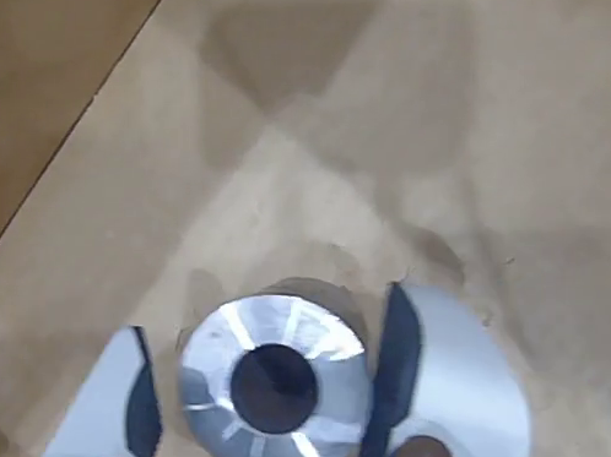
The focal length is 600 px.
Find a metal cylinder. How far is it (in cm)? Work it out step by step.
Position in the image: (276, 384)
Opposite edges: (181, 393), (367, 369)
Span in pixels = √((367 - 181)² + (393 - 369)²) = 188 px
Real span ≈ 3.8 cm
Distance from the camera = focal length · real span / span in pixels = 600 · 3.8 / 188 = 12.1 cm
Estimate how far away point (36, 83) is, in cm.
13.5
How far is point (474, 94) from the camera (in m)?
0.149
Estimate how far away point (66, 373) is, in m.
0.177
